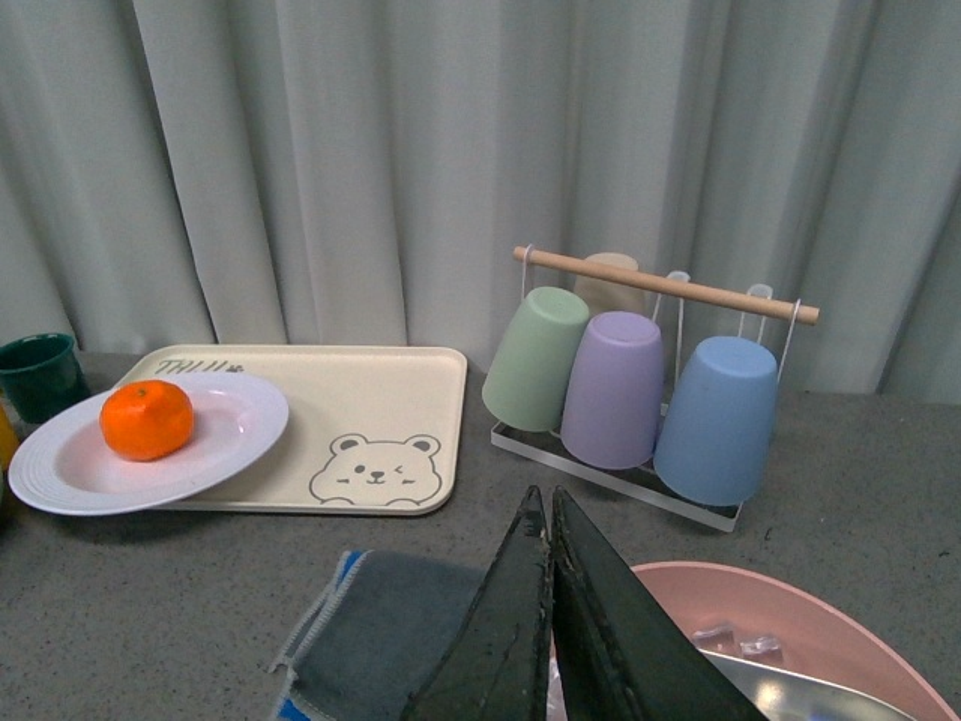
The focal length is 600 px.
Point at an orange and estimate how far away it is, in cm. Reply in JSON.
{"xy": [147, 413], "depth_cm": 51.6}
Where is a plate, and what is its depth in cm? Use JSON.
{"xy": [65, 472], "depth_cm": 50.5}
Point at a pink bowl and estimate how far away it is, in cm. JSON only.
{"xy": [829, 646], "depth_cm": 29.2}
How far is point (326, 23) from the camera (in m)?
0.51
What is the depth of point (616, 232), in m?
0.61
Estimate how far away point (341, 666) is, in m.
0.36
